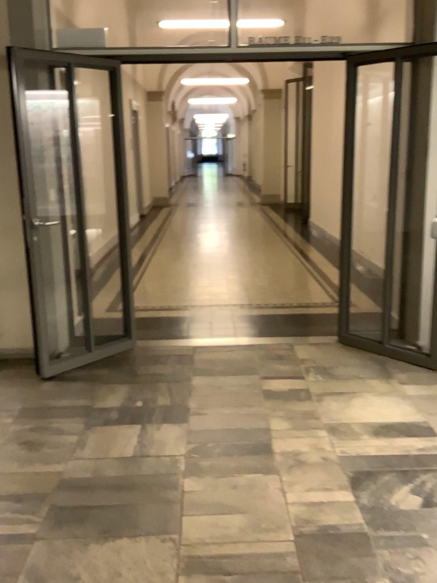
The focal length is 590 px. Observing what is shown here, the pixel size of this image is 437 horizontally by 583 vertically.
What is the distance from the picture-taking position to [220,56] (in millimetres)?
4231

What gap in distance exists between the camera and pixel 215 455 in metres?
2.97

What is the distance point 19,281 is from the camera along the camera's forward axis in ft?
14.1

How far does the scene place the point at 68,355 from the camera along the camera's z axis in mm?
4243

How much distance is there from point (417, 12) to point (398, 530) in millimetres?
3337

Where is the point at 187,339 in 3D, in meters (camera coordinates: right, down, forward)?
(-0.24, 0.37, 4.62)

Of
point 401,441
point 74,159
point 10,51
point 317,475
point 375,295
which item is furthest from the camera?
point 375,295

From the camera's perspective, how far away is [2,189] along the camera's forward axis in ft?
13.7

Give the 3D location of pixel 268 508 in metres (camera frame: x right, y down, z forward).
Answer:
(0.21, 0.91, 2.54)

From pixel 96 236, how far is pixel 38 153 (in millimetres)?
971

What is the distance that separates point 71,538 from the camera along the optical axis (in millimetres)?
2389

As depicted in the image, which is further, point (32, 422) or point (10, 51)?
point (10, 51)

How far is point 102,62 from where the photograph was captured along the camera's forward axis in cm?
401

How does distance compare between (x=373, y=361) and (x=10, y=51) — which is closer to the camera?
(x=10, y=51)

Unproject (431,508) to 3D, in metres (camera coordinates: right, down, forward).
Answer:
(0.90, 0.91, 2.53)

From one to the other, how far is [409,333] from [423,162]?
127 cm

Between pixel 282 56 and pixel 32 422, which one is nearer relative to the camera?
pixel 32 422

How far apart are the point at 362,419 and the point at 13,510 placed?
72.4 inches

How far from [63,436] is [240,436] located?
941mm

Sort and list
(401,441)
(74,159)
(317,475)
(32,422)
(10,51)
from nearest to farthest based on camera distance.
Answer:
(317,475) → (401,441) → (32,422) → (10,51) → (74,159)

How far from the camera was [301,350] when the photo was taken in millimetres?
4394

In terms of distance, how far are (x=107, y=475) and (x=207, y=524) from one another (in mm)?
607

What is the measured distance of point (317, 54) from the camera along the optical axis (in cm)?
419
